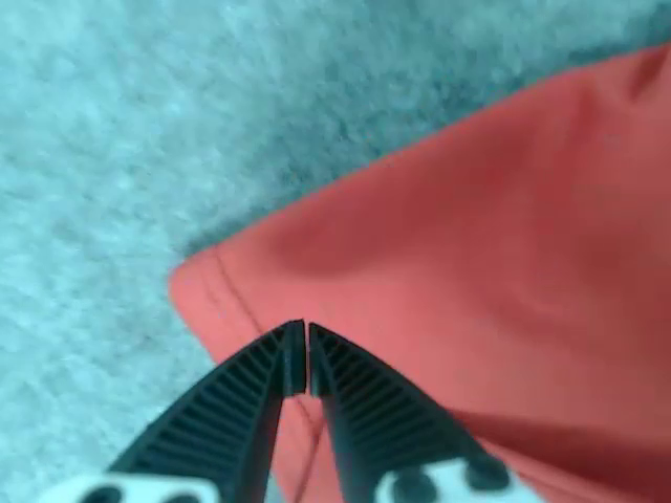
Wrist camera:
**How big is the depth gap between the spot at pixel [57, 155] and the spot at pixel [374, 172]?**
The spot at pixel [57, 155] is 25 millimetres farther back.

